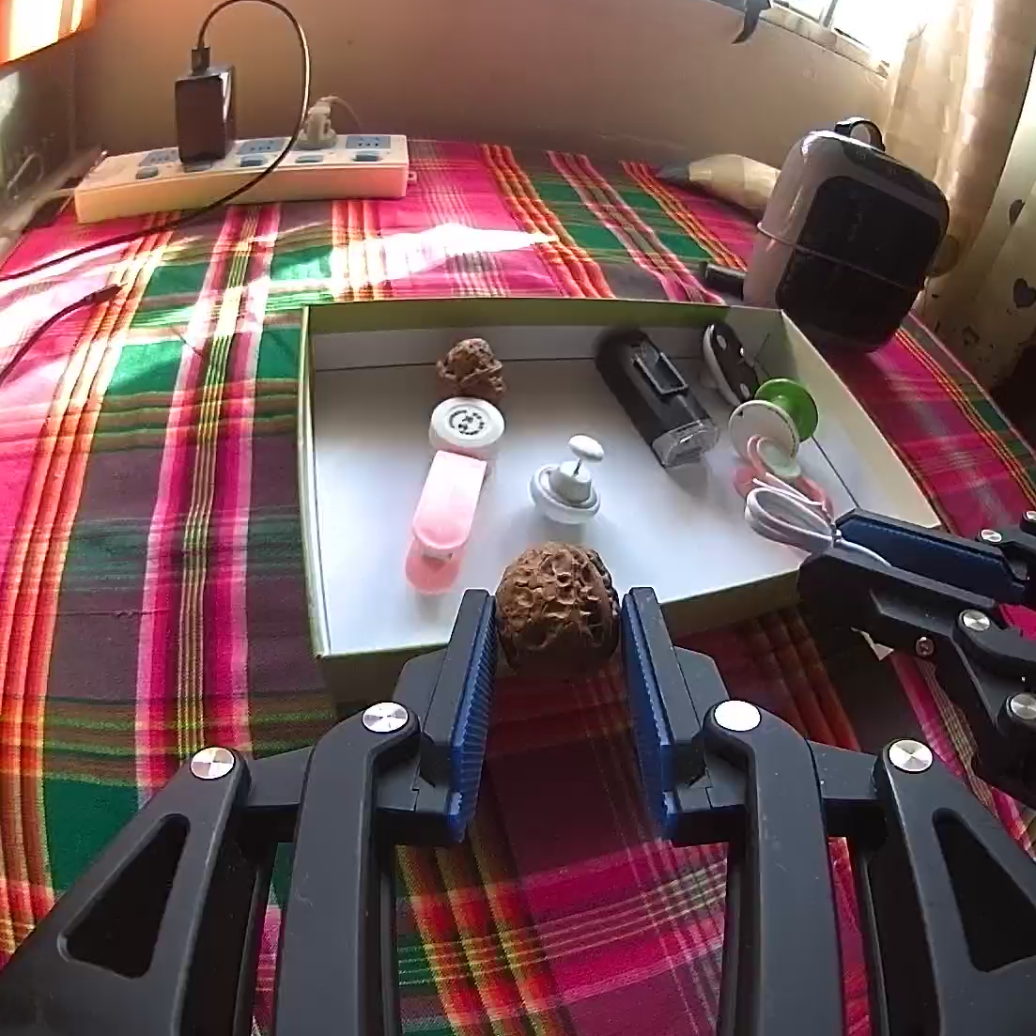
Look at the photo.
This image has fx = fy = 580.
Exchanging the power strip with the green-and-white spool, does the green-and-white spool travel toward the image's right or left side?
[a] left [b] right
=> [a]
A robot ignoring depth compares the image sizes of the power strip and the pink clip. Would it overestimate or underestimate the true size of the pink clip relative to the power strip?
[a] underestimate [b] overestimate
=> [b]
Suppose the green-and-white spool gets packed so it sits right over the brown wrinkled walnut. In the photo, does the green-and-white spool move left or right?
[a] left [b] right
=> [a]
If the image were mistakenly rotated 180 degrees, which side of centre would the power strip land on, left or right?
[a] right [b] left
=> [a]
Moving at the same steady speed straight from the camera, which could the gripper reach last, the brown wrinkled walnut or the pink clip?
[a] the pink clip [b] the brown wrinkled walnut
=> [a]
